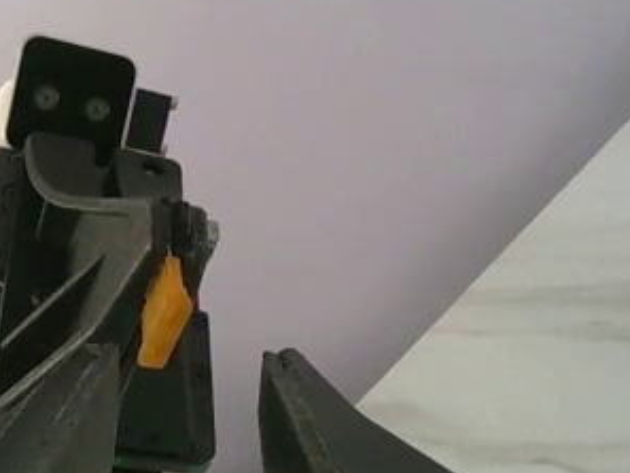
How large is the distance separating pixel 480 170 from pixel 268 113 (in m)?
0.196

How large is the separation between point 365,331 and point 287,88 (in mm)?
236

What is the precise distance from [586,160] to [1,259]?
643mm

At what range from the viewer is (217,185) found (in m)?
0.731

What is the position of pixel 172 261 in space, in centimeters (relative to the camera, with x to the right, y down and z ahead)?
(-2.6, 0.5, 15.3)

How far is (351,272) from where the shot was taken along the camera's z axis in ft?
2.524

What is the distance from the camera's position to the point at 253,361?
780mm

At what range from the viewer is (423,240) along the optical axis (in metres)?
0.771

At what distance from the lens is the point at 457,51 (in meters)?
0.739

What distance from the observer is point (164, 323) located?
0.150 metres

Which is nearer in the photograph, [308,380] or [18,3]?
[308,380]

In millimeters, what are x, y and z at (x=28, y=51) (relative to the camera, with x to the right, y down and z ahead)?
(-98, -63, 276)

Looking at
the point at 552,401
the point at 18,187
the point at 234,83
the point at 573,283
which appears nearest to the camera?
the point at 18,187

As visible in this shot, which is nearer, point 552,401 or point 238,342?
point 552,401

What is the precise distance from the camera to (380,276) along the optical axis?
774mm

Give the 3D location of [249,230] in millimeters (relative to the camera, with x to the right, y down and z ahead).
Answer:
(-60, -5, 746)

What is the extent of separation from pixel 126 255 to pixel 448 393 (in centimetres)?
52.1

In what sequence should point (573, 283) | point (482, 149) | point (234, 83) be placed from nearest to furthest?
point (573, 283) < point (234, 83) < point (482, 149)

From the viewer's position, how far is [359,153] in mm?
744

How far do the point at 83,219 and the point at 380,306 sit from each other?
59.0 cm

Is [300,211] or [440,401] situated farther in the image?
[300,211]

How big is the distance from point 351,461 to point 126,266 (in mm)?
82

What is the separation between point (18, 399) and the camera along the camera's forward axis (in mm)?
184
